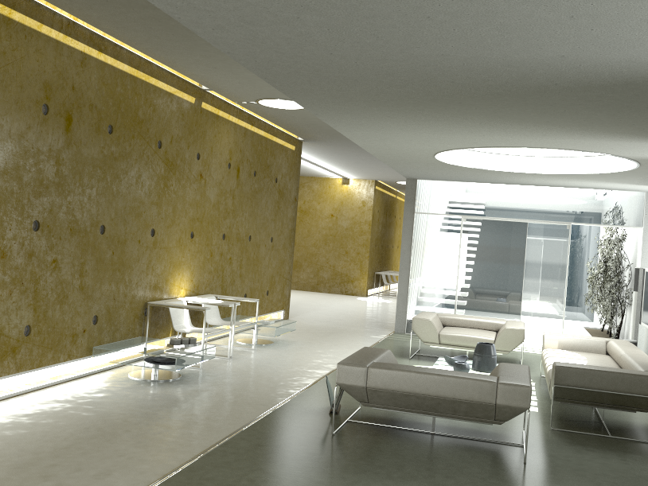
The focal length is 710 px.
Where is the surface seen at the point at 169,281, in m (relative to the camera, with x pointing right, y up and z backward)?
(-1.84, -0.47, -8.50)

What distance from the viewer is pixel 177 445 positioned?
16.4ft

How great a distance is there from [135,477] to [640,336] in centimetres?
934

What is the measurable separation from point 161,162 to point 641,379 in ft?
17.8

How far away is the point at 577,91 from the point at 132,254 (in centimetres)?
484

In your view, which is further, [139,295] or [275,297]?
[275,297]

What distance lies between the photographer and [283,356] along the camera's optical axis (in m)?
8.97

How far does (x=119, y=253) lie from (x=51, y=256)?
1.10m

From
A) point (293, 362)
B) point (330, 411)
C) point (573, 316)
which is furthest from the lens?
point (573, 316)

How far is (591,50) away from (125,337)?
5.59 metres

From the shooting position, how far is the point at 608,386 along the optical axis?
611cm

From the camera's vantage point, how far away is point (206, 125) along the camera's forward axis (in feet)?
29.9

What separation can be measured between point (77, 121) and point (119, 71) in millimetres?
864

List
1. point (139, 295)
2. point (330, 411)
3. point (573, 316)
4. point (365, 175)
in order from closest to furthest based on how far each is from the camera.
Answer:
point (330, 411) → point (139, 295) → point (573, 316) → point (365, 175)

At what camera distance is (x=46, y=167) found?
20.2 feet

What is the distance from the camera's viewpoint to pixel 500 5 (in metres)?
3.33

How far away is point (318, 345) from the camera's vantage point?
10.1 m

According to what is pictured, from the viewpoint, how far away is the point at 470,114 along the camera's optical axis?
6.09m

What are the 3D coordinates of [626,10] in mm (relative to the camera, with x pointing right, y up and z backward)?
(1414, 1085, -3259)

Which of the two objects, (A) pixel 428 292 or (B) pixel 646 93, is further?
(A) pixel 428 292

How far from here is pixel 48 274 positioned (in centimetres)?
630

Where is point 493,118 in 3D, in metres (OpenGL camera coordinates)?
(1.50, 1.09, -6.18)

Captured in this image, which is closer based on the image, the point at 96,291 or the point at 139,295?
the point at 96,291
